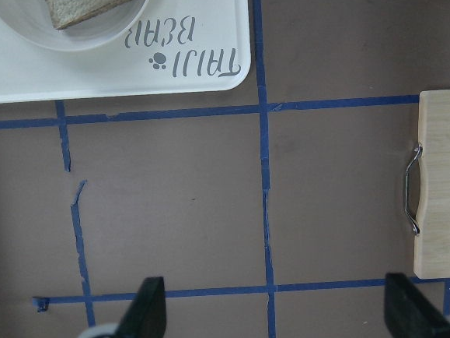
- the plate near (x=20, y=2) L/R: left
- TCP to the plate near (x=20, y=2) along tool axis (millimeters): 278
